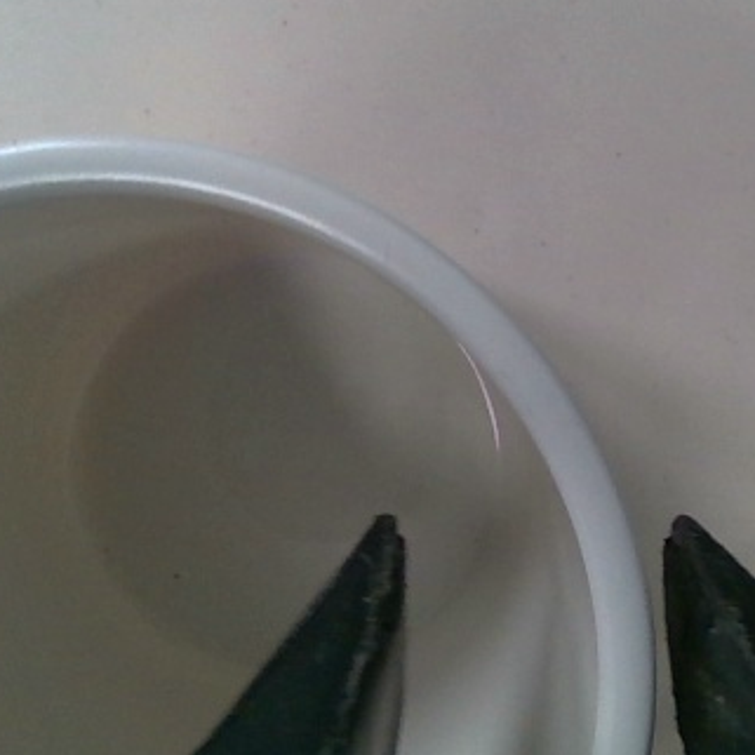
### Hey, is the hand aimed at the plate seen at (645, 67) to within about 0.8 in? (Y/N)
N

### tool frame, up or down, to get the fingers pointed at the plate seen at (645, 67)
Up.

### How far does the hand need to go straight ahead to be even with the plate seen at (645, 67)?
Approximately 8.8 cm.

